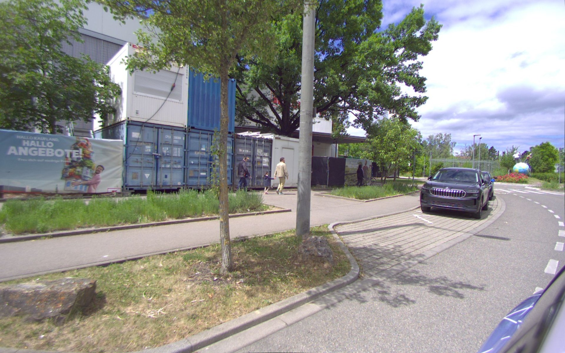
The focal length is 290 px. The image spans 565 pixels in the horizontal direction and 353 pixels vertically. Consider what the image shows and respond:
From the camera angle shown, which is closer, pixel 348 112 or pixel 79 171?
pixel 79 171

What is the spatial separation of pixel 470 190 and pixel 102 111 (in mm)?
13685

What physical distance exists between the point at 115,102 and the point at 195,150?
3685 mm

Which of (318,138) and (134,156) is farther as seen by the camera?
(318,138)

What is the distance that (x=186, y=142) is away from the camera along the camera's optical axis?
12.7 metres

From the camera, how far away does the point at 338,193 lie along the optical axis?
13.6 m

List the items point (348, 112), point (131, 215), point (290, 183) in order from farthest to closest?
point (348, 112) > point (290, 183) > point (131, 215)

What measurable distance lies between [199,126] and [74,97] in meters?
4.72

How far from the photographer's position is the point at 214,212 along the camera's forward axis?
770cm

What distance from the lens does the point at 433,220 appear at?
8.61 metres

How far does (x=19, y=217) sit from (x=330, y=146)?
36198 millimetres

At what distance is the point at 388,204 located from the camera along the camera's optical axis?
11389mm

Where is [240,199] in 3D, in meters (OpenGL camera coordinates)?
(-1.09, -0.73, -8.41)

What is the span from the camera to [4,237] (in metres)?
4.70

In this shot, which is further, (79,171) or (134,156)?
(134,156)

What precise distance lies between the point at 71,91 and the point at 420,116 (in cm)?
1830

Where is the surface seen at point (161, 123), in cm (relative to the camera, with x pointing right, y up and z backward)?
(-482, 195, -1200)

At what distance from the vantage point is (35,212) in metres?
5.83

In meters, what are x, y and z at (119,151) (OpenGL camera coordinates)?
(-5.95, 0.78, -10.87)

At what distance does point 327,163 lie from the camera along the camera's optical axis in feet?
61.5

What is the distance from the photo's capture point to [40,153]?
9.33 metres

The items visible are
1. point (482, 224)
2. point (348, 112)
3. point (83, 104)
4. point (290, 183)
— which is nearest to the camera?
point (482, 224)

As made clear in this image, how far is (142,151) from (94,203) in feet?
16.5
